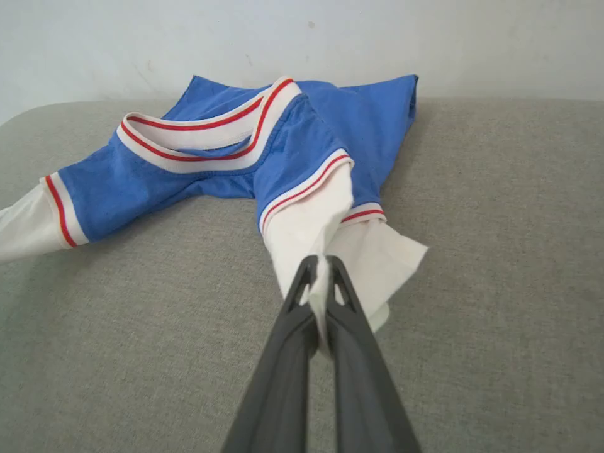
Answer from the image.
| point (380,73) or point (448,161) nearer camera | point (448,161) |
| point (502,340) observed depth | 7.3 inches |
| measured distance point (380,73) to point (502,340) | 16.6 inches |
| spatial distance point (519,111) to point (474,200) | 5.8 inches |
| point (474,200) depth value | 9.8 inches |
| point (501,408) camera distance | 6.6 inches |
